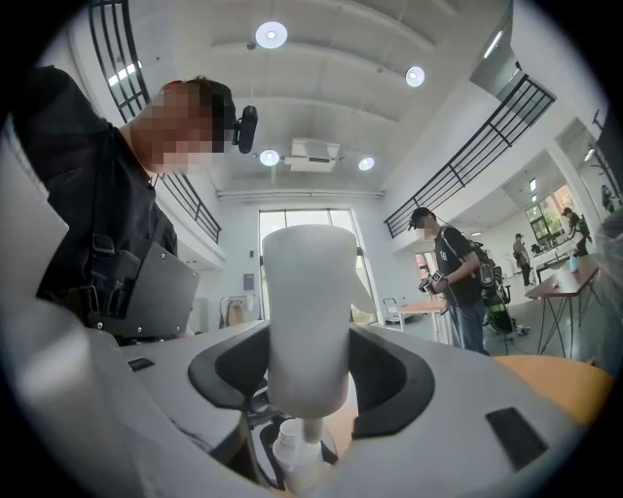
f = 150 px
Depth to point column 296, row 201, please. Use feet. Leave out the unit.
22.2
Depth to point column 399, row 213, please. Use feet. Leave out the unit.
20.6
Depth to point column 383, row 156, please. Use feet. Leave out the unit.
20.5
